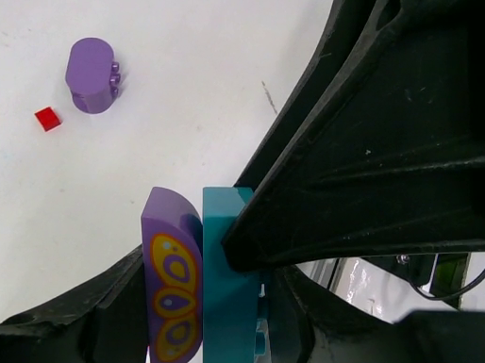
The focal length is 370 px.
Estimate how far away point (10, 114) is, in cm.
34.0
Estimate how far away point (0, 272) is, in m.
0.298
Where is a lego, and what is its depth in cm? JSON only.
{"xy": [172, 227], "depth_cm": 11.6}
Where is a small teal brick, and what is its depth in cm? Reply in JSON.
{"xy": [232, 338], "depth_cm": 13.0}
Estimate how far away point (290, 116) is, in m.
0.136
